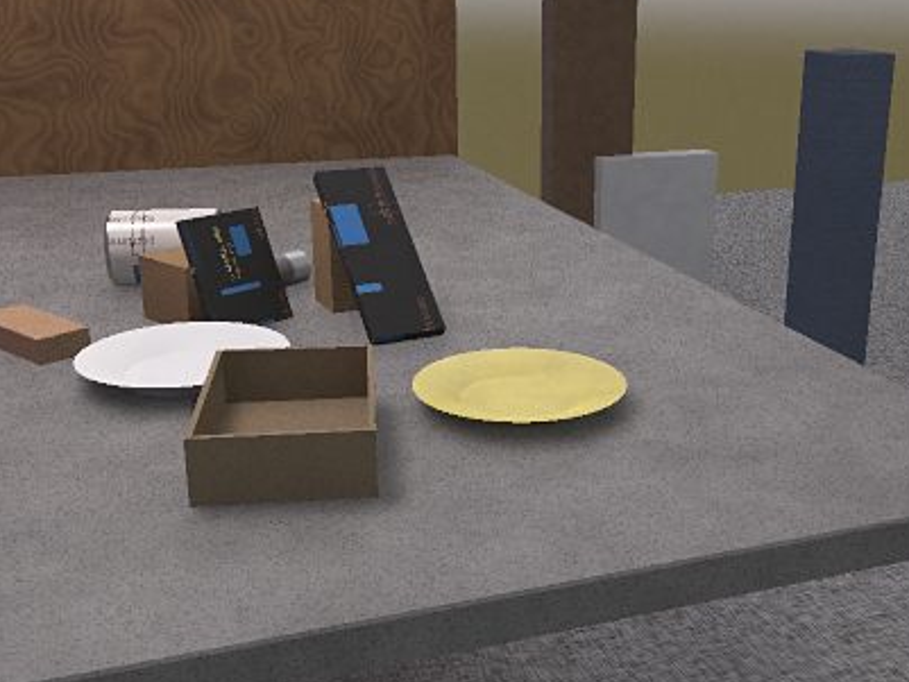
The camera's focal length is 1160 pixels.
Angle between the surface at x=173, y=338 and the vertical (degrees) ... 66 degrees
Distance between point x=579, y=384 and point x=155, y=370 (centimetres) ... 33 centimetres
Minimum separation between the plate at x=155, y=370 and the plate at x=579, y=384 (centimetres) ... 11 centimetres
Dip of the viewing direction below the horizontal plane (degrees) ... 18 degrees
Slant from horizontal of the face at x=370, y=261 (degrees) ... 42 degrees
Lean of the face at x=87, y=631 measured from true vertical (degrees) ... 90 degrees
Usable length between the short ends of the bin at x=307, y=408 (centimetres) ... 16 centimetres
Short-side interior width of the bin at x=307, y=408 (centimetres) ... 10 centimetres
